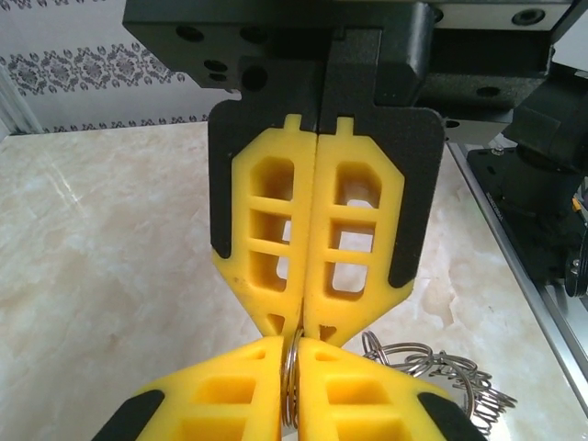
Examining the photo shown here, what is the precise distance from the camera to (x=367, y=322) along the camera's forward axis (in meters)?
0.090

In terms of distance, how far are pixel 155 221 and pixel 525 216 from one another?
400mm

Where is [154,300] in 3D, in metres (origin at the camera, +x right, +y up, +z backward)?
(-0.127, -0.074, -0.343)

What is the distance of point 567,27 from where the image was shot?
0.080 m

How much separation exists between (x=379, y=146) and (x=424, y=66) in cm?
1.9

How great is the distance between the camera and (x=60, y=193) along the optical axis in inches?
19.10

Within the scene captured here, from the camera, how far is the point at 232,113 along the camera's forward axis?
0.278ft

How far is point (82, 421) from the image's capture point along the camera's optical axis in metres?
0.270

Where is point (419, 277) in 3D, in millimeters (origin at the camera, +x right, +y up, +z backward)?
(121, -49, -332)

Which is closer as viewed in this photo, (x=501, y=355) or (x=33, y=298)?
(x=501, y=355)

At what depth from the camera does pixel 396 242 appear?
3.26 inches

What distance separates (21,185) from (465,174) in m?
0.596

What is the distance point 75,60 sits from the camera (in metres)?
0.605

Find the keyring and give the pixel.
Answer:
(289, 386)

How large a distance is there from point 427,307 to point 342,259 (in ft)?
0.838

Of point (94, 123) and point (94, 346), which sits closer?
point (94, 346)

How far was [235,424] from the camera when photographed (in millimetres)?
59

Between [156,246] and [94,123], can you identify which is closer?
[156,246]
